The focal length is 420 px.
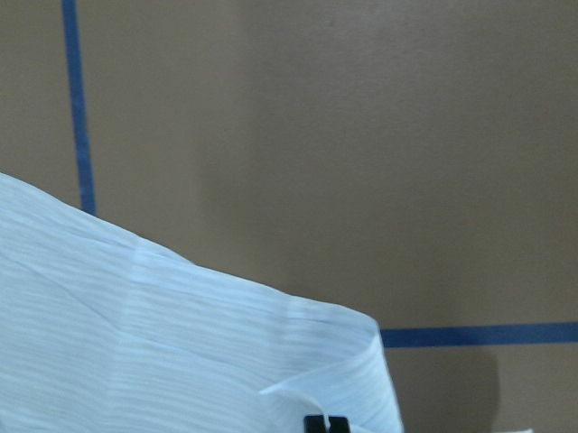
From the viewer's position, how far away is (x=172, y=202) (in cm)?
23.8

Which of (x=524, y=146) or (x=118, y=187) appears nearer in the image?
(x=524, y=146)

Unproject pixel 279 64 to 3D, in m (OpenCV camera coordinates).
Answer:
(-0.006, -0.080, 0.223)

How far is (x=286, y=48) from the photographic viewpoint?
0.221 m

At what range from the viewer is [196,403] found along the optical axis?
0.237 metres

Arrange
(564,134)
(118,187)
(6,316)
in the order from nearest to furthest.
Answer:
1. (564,134)
2. (118,187)
3. (6,316)

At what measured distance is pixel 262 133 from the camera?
0.226m

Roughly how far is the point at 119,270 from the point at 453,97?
0.677 feet

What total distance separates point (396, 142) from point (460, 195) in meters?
0.041

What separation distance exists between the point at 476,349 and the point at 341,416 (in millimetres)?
76

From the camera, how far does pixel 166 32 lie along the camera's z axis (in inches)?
9.27

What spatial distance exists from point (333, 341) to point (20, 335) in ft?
0.655

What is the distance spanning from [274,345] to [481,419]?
11.1cm

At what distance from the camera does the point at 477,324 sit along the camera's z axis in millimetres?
206

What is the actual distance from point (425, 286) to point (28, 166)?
0.802 feet

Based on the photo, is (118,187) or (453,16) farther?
(118,187)

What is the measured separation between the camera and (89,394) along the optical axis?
0.255 metres

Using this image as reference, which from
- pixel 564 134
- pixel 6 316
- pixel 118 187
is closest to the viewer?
pixel 564 134

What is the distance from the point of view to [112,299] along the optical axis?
24.8 centimetres

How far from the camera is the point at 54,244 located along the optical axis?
10.08 inches

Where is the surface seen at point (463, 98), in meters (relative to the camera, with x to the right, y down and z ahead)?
(0.085, -0.057, 0.204)

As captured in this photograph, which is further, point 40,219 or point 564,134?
point 40,219

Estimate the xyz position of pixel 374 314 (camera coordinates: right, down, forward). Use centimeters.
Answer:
(4.4, 5.2, 21.7)
